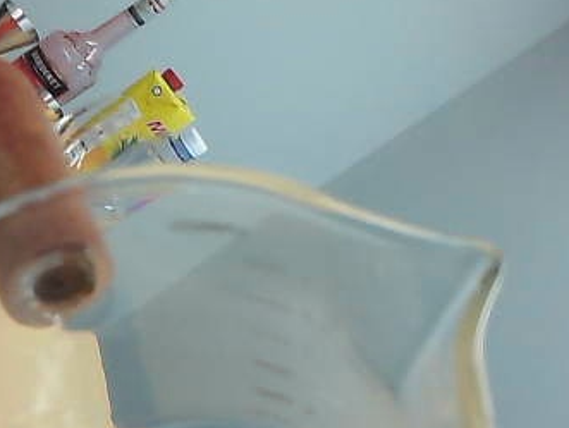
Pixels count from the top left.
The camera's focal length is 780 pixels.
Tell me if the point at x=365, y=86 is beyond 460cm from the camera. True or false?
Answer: false
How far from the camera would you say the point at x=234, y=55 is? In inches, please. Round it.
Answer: Approximately 81in.
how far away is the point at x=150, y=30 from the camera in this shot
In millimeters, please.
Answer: It's about 1933mm away.
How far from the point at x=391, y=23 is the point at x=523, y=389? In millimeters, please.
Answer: Estimated: 1025mm.
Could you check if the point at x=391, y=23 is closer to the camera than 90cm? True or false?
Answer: false
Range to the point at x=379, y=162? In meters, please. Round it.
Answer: Looks like 2.41m.
